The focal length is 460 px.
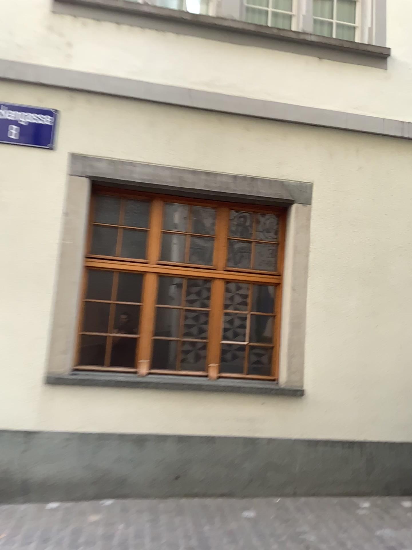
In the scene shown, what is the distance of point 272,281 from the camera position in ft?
15.9

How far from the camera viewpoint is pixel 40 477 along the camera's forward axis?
3988mm

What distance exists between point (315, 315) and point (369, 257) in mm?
856

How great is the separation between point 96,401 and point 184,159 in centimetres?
245

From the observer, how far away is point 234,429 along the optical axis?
14.3 feet

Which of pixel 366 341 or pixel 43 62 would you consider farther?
pixel 366 341

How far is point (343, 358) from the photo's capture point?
4617mm

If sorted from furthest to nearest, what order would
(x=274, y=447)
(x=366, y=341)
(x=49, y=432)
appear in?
(x=366, y=341)
(x=274, y=447)
(x=49, y=432)

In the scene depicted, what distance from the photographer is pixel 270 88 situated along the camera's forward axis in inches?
190

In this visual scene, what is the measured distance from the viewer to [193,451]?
4.25m

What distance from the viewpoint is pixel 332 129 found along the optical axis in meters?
4.89

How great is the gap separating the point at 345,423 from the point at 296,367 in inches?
28.6

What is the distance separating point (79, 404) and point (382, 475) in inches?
118

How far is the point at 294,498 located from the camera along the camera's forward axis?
13.9 ft

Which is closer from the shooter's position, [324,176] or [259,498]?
[259,498]

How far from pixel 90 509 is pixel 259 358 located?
206 centimetres

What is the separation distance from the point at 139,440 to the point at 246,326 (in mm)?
1517

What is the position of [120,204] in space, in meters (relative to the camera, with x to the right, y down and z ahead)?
(-0.87, -0.70, 4.64)

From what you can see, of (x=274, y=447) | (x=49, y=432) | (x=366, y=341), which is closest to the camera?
(x=49, y=432)

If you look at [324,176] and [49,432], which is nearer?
[49,432]

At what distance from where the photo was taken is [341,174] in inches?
191

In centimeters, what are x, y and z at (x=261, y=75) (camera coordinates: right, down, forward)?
(59, -211, 492)

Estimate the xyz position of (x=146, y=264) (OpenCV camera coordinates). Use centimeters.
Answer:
(-61, -9, 463)
